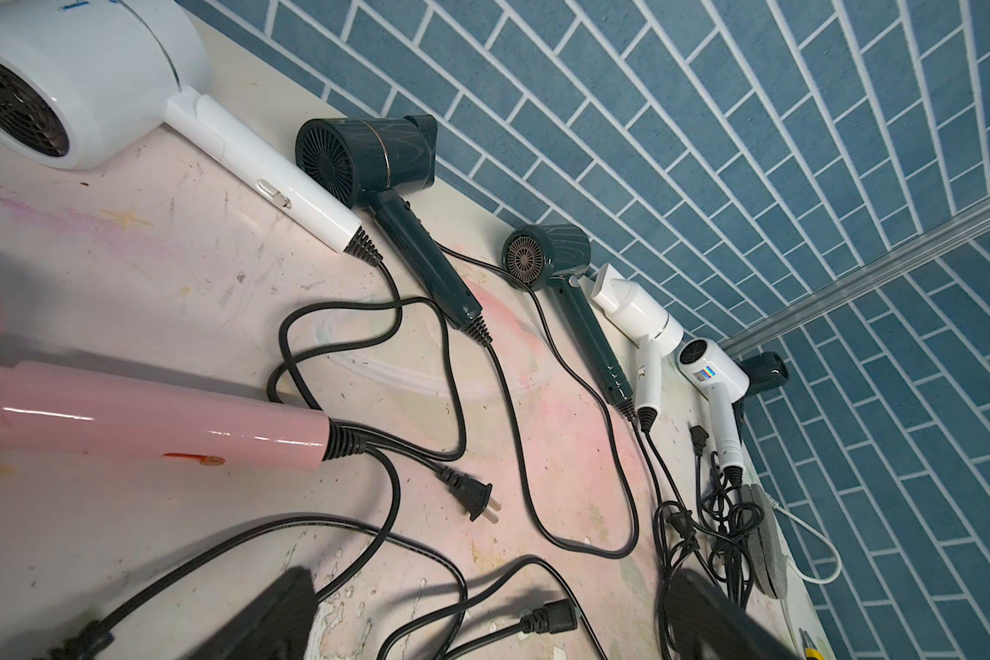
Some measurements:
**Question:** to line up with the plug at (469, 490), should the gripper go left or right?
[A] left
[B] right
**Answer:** [A] left

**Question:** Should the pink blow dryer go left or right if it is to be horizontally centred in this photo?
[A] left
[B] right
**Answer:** [B] right

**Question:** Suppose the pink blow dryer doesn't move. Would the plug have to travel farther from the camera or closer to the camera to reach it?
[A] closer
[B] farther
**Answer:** [A] closer

